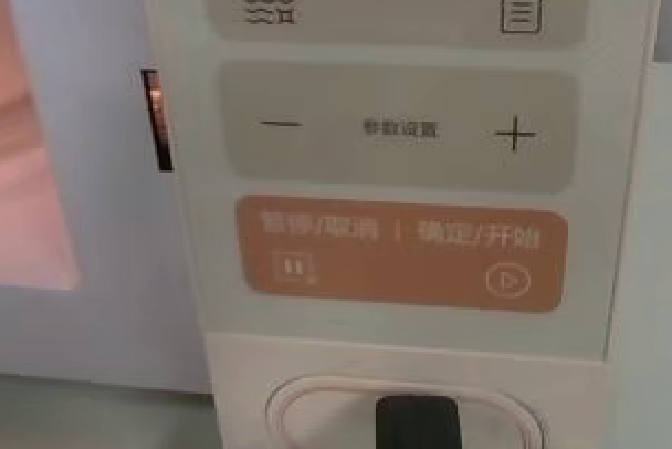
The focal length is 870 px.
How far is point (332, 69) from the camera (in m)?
0.139
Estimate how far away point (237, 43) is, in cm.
13.9
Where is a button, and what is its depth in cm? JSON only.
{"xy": [454, 129], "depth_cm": 14.1}
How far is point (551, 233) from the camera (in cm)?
14.9
